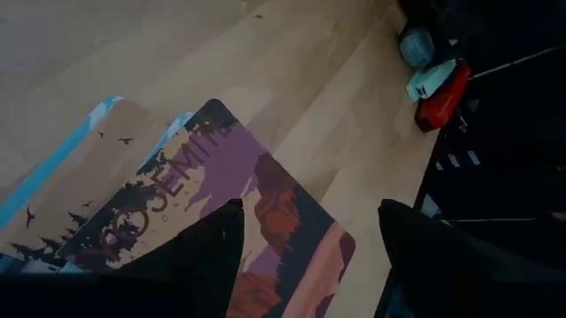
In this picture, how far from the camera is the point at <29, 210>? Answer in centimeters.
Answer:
17.8cm
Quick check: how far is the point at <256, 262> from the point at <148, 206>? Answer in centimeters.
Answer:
10.1cm
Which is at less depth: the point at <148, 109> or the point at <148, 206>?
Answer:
the point at <148, 206>
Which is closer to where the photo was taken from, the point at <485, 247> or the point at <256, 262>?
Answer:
the point at <485, 247>
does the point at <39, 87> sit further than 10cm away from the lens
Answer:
yes
